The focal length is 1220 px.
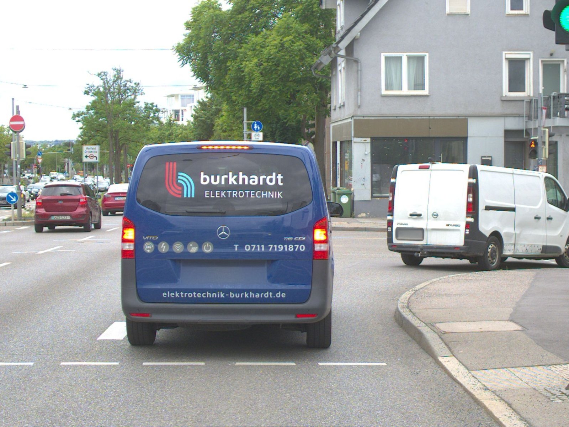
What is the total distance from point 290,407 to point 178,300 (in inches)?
74.4

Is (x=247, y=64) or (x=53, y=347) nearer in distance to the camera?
(x=53, y=347)

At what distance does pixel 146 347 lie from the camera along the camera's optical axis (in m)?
10.8

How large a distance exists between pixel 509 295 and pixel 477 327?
3.59 metres

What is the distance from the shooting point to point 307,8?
5936 centimetres

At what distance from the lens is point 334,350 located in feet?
34.8

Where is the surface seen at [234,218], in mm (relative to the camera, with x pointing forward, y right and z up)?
(9932, -411, -40)

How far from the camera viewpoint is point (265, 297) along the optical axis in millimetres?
9956

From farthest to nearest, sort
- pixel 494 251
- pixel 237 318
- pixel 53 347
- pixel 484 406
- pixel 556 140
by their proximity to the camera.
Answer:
pixel 556 140 → pixel 494 251 → pixel 53 347 → pixel 237 318 → pixel 484 406

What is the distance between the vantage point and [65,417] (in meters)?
8.00

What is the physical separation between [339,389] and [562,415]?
194cm

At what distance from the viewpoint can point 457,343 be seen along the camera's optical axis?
10995 millimetres

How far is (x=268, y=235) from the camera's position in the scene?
9.98 metres

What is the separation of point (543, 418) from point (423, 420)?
31.1 inches

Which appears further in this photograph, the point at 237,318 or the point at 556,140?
the point at 556,140

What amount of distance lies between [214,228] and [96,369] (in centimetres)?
151

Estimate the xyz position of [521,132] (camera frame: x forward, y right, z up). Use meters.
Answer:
(43.95, 8.52, 2.88)

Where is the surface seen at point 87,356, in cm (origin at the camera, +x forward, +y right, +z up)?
(1069, -173, -125)

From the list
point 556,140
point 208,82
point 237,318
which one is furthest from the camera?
point 208,82

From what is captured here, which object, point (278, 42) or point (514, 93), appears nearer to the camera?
point (514, 93)

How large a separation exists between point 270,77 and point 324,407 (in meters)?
50.1

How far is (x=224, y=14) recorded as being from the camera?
60005 millimetres

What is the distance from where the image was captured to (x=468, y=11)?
143ft
